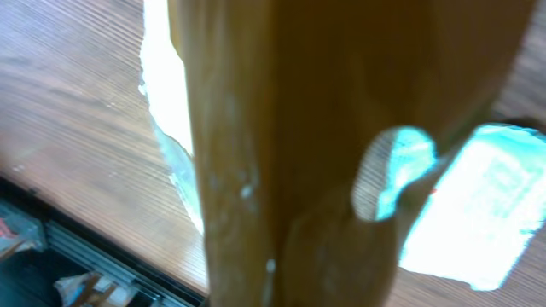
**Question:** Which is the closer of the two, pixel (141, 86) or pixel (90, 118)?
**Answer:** Pixel (141, 86).

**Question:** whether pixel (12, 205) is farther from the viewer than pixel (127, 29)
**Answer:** Yes.

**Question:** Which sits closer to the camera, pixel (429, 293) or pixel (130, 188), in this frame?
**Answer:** Pixel (429, 293).

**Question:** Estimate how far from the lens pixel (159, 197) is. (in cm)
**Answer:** 27 cm.

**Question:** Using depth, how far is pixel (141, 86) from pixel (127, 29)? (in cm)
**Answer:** 4 cm.

